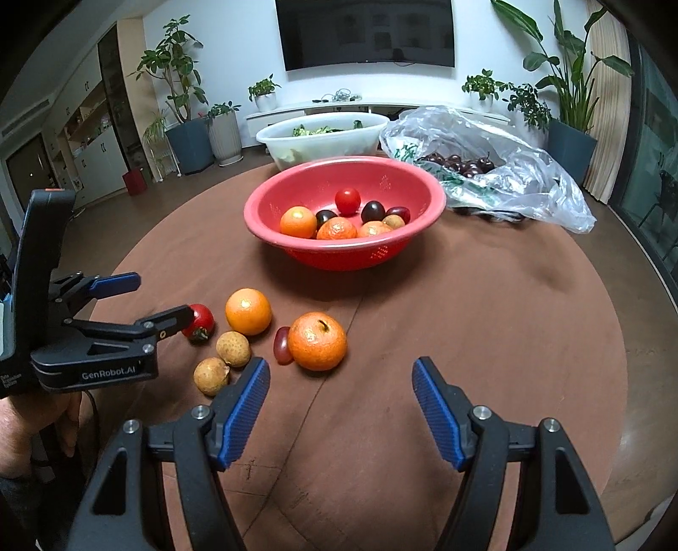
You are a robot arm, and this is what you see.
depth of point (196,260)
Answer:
28.0 centimeters
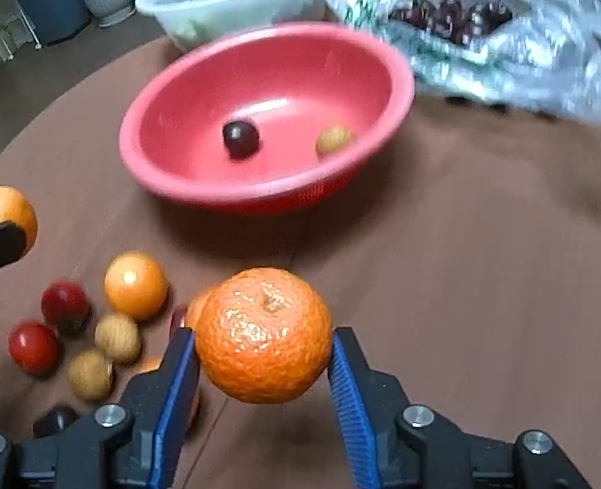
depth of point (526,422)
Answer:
16.0 centimeters
